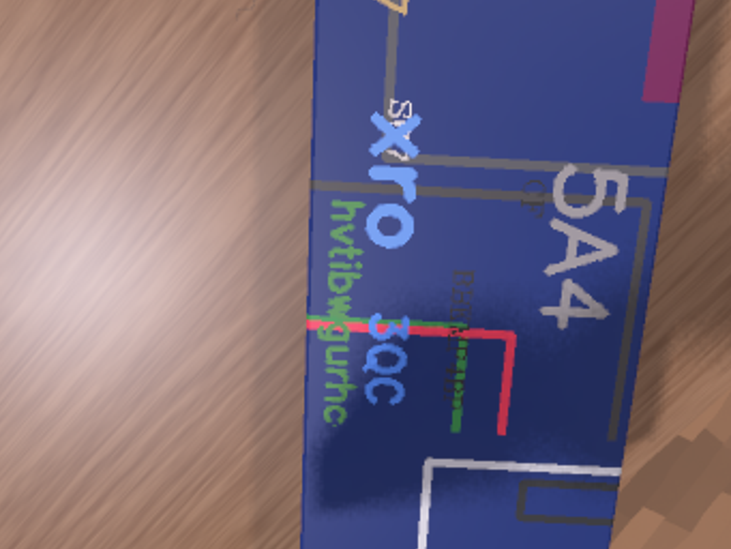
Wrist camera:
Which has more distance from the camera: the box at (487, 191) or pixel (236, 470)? pixel (236, 470)
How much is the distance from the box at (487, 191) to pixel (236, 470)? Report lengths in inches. ~5.0 in
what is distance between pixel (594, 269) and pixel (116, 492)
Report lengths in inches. ~6.3 in
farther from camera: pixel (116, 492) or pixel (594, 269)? pixel (116, 492)
